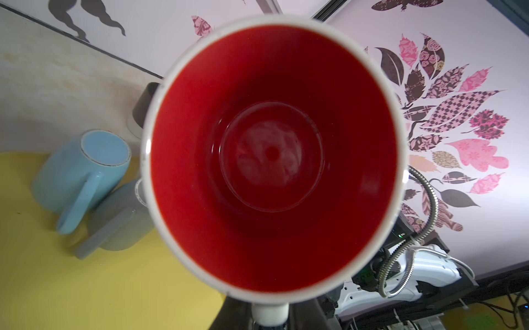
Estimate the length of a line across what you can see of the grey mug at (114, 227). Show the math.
Real span ≈ 7.4 cm
Endpoints: (99, 205), (129, 247)
Apparent span = √((129 - 99)² + (247 - 205)²) = 52 px
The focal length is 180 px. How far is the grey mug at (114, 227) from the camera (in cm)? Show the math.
Distance from the camera = focal length · real span / apparent span = 180 · 7.4 / 52 = 25.6 cm
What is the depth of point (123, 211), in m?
0.239
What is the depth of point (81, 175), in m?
0.220
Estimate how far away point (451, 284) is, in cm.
36.0
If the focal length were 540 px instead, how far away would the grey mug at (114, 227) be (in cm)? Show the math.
Distance from the camera = focal length · real span / apparent span = 540 · 7.4 / 52 = 76.8 cm
